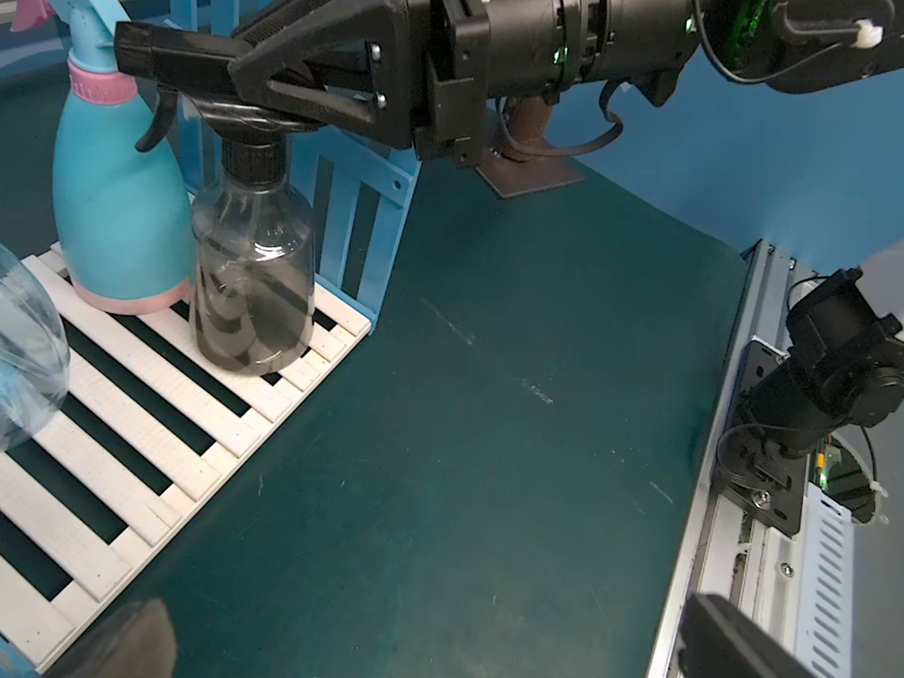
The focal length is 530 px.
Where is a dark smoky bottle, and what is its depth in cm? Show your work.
Location: (251, 283)
Endpoints: (195, 237), (315, 241)
Span in pixels = sqrt((315 - 195)**2 + (241 - 237)**2) = 120 px
True span ~ 6.4 cm
Depth = focal length * true span / span in pixels = 530 * 6.4 / 120 = 28.3 cm
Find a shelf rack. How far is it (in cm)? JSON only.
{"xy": [138, 423], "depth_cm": 31.5}
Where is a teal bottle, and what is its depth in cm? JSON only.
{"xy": [117, 200], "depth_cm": 29.9}
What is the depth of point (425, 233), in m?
0.503
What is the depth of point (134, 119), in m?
0.283
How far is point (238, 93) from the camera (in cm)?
22.4
